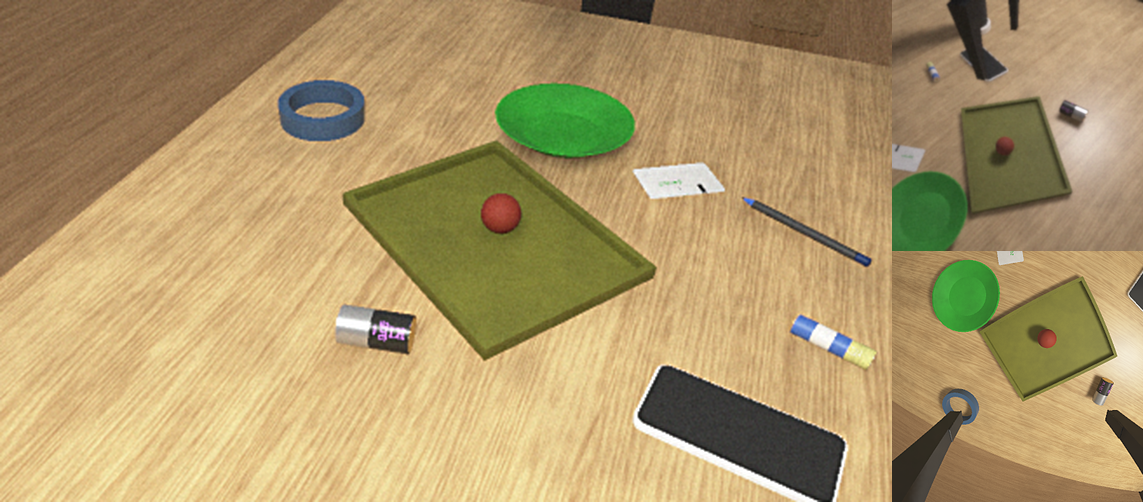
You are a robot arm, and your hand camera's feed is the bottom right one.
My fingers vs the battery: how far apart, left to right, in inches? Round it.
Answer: Around 7 inches right.
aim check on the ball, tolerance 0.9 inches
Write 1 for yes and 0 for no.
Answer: 0
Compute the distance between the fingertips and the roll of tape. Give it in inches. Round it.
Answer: It measures 13 inches.
